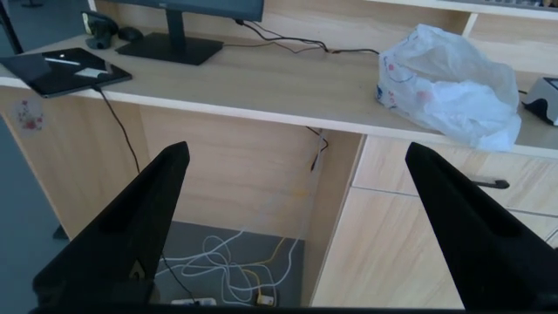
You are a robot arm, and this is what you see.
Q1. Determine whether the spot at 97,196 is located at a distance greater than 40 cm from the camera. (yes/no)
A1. yes

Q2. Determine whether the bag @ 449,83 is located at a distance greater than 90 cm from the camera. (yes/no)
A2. no

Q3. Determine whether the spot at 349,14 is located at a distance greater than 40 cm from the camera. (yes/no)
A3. yes

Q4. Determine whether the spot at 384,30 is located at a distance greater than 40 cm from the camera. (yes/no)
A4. yes

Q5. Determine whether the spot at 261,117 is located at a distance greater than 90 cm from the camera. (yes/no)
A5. no

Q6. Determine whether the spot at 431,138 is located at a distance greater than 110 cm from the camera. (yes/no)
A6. no

